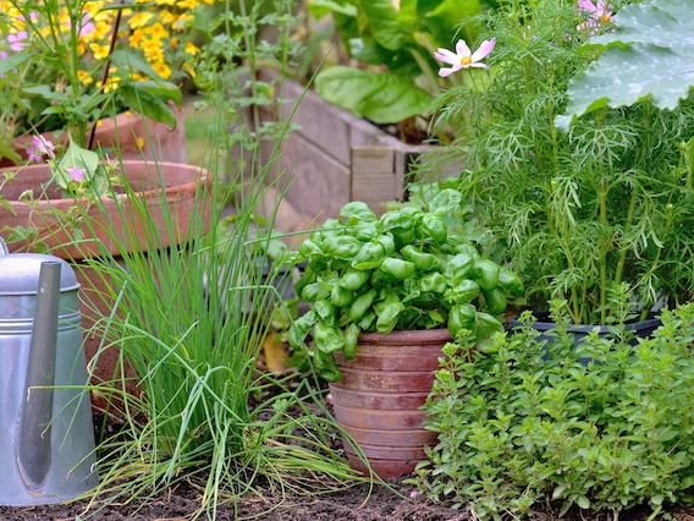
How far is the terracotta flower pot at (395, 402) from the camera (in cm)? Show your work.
Opposite edges: (392, 331), (391, 477)
Physical size ≈ 29.9 cm
Apparent size = √((392 - 391)² + (477 - 331)²) = 146 px
Focal length ≈ 1770 px
Depth = focal length × physical size / apparent size = 1770 × 29.9 / 146 = 362.5 cm
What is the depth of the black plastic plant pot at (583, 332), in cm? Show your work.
Opposite edges: (507, 326), (660, 323)
Physical size ≈ 32.3 cm
Apparent size = √((660 - 507)² + (326 - 323)²) = 153 px
Depth = focal length × physical size / apparent size = 1770 × 32.3 / 153 = 373.7 cm
